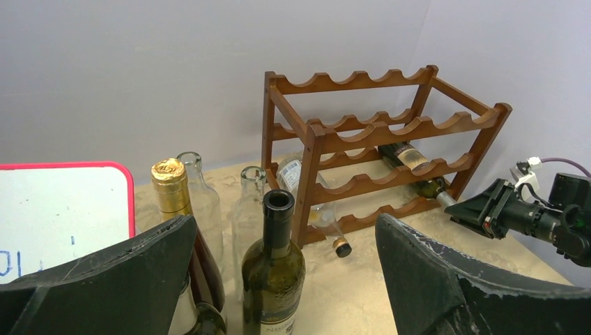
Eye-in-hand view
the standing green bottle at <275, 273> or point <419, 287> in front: point <419, 287>
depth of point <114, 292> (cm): 8
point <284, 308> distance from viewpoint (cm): 34
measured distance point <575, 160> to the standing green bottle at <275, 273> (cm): 64
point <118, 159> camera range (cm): 62
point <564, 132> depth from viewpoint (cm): 59
